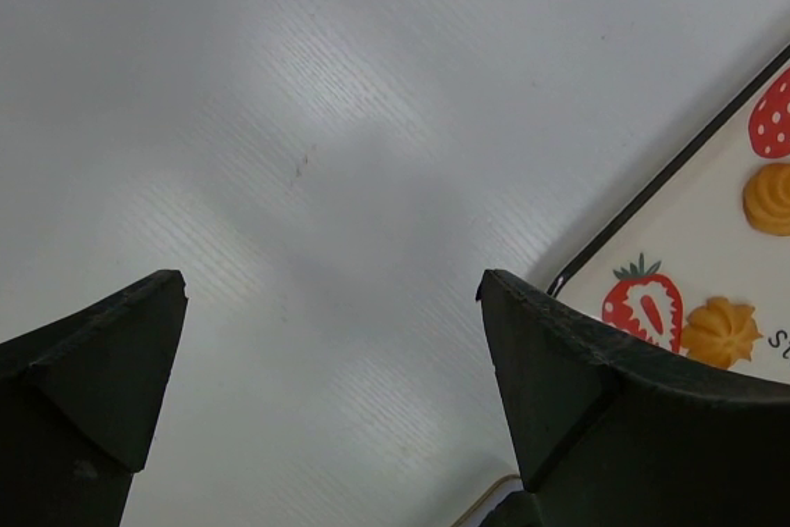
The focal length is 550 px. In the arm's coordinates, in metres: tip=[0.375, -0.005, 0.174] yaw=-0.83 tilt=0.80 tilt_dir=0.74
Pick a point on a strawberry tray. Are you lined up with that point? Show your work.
Strawberry tray: pixel (690, 270)
Spot straight below the gripper: (340, 225)
Error right in the image ≈ 0.199 m
Error up in the image ≈ -0.026 m
Image right, in the arm's axes = (cos(yaw), sin(yaw)) = (cos(-0.83), sin(-0.83)) = (0.675, -0.738)
Image up, in the arm's axes = (-sin(yaw), cos(yaw)) = (0.738, 0.675)
Move = error right × image right + error up × image up = 0.199 × (0.675, -0.738) + (-0.026) × (0.738, 0.675) = (0.115, -0.164) m
Target = tip + move = (0.375, -0.005) + (0.115, -0.164) = (0.490, -0.169) m
Length of the move = √(0.115² + (-0.164)²) = 0.200 m
Lined up (within 0.02 m)? 0.200 ≥ 0.02, so no
